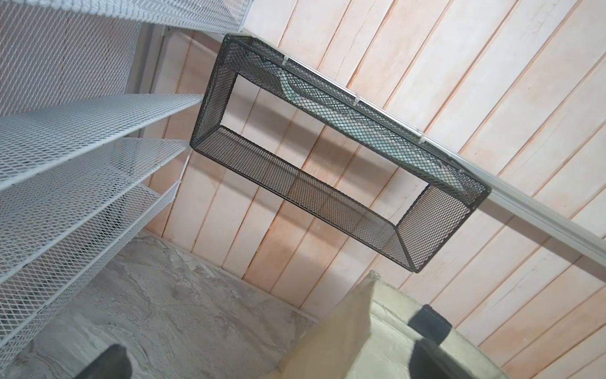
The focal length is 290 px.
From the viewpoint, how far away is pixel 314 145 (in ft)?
1.579

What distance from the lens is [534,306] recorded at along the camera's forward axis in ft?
1.869

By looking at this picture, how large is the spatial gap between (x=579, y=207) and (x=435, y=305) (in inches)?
10.34

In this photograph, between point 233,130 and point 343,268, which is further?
point 343,268

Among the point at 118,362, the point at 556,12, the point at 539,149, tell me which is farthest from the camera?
the point at 539,149

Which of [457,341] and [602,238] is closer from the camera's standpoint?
[457,341]

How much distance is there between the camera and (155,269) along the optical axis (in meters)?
0.484

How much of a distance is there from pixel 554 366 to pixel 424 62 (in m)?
0.614

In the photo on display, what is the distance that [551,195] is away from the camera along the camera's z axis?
480 millimetres

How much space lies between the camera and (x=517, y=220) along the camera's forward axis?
0.517 metres

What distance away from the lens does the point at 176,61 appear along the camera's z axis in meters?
0.433

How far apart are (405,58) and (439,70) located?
48mm

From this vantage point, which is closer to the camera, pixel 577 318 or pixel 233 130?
pixel 233 130

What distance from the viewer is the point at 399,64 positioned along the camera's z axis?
41.8 cm

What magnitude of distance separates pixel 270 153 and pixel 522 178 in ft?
1.250

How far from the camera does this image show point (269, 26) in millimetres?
407

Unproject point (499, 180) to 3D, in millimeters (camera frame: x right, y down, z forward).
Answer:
(279, -13, 451)

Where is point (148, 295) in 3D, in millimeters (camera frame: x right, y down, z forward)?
(-249, 159, 439)

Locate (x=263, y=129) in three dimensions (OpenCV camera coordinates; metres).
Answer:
(-0.068, -0.092, 0.472)

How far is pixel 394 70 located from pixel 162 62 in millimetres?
348

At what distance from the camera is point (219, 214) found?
54.1 centimetres

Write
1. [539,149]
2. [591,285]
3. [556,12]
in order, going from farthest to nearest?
[591,285], [539,149], [556,12]

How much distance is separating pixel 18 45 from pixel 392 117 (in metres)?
0.417
